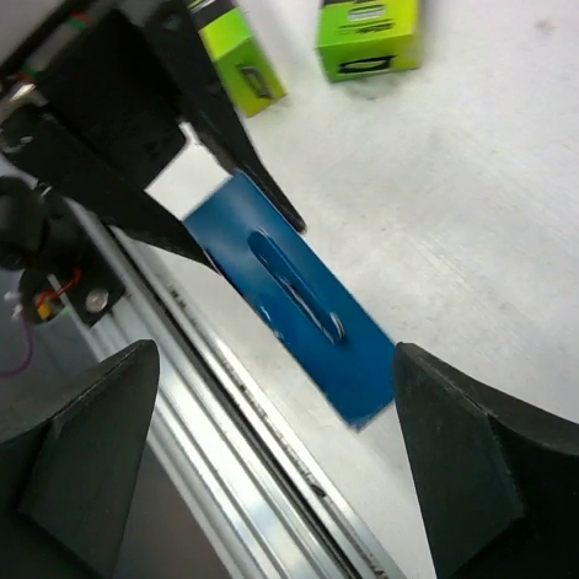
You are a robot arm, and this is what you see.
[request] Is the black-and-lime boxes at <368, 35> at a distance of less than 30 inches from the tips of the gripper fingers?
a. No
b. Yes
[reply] b.
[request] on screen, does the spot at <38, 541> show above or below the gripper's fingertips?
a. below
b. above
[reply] a.
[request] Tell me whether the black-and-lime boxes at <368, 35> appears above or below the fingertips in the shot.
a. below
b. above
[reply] b.
